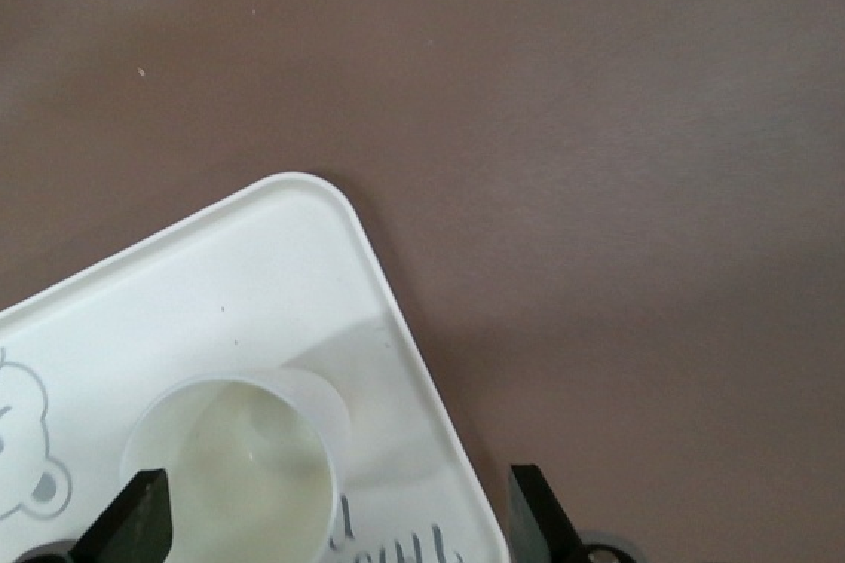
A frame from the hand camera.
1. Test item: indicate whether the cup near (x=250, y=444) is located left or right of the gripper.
left
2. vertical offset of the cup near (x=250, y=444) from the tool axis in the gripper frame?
down by 3.7 cm
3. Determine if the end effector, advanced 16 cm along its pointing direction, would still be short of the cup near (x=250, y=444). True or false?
false
